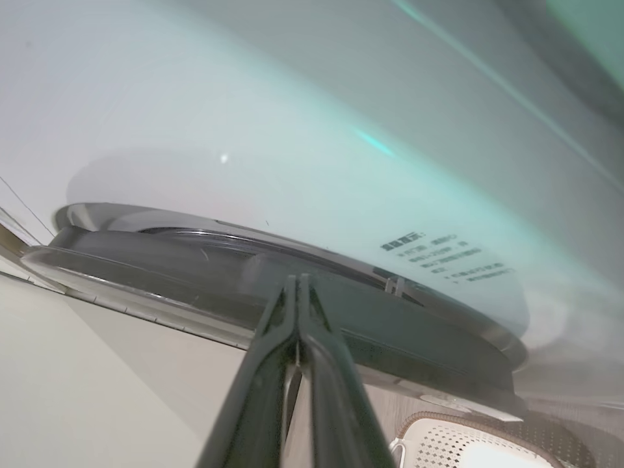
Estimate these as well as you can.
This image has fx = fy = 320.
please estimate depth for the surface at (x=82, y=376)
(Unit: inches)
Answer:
35.9 inches.
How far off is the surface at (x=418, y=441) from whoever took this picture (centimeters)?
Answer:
57.1 centimeters.
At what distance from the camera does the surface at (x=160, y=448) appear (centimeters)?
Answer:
97.0 centimeters.
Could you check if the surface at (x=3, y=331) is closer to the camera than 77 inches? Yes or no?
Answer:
Yes.
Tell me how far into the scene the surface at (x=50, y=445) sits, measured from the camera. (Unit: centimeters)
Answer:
81.1 centimeters.
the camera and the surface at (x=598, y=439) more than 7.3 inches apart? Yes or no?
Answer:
Yes.
